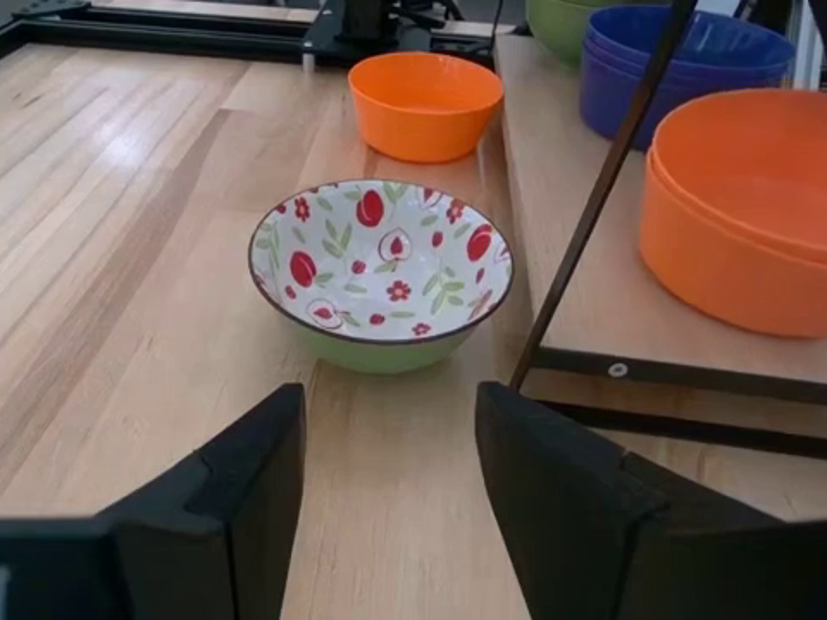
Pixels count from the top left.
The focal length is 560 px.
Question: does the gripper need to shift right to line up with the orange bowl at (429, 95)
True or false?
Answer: True

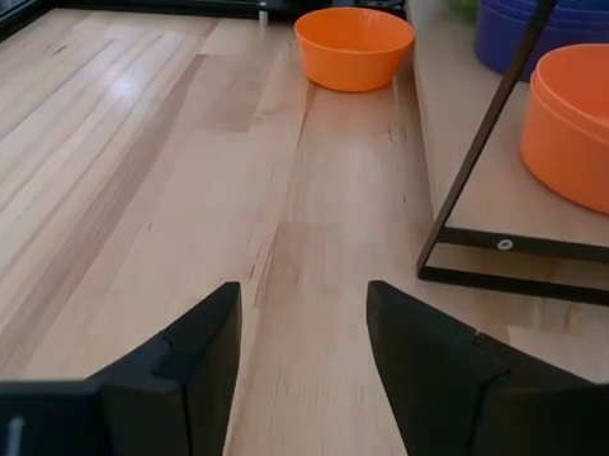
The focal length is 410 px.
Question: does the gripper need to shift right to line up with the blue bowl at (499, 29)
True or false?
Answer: True

